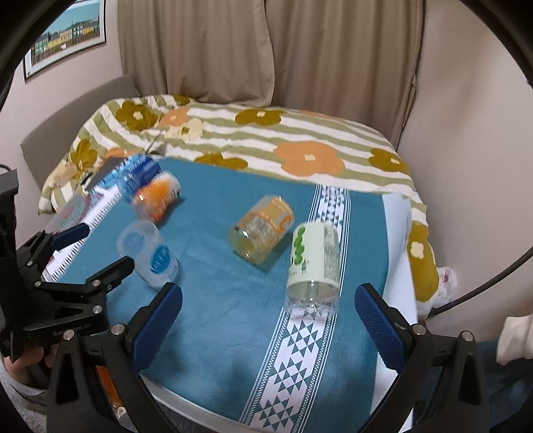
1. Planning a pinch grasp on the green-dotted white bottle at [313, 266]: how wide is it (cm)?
around 5.9 cm
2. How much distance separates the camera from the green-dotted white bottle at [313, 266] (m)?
around 0.208 m
